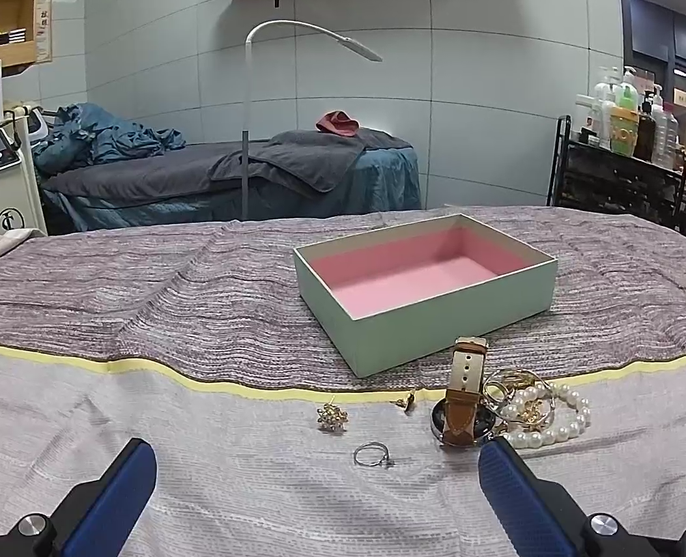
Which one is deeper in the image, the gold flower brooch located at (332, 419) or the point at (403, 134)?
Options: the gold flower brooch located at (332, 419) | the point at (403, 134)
the point at (403, 134)
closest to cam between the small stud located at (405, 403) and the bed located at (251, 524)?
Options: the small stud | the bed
the bed
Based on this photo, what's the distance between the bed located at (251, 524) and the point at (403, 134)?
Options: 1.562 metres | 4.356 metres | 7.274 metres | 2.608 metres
1.562 metres
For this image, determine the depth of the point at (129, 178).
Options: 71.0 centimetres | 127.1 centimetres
127.1 centimetres
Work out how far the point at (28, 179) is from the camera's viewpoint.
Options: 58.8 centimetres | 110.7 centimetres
110.7 centimetres
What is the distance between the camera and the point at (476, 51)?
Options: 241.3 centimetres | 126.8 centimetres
126.8 centimetres
